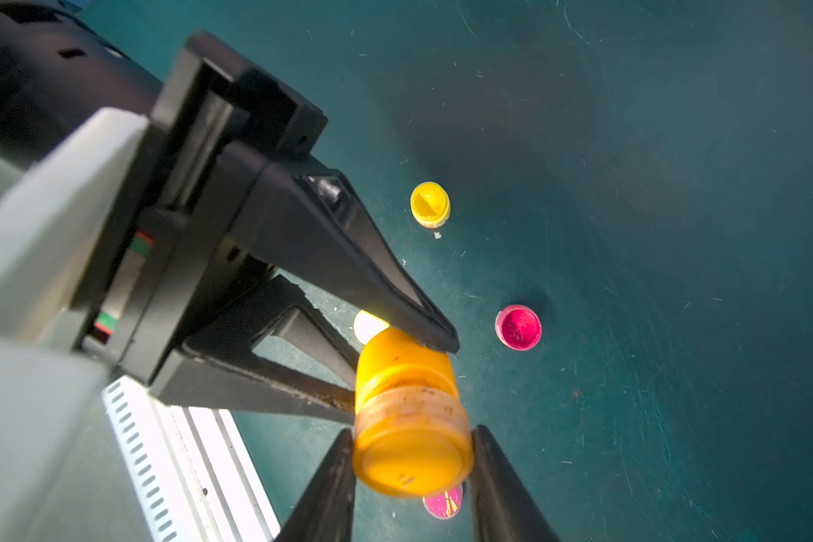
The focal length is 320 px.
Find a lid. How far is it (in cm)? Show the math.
Pixel: (413, 465)
Endpoints: (355, 442), (471, 442)
Apparent span = 471 - 355 = 116 px
Physical span ≈ 3.2 cm
Distance from the camera = focal length * physical span / apparent span = 320 * 3.2 / 116 = 8.8 cm
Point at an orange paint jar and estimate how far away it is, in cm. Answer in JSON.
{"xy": [404, 361], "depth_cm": 10.8}
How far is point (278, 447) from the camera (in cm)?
31.0
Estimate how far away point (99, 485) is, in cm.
34.5
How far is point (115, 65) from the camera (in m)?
0.101
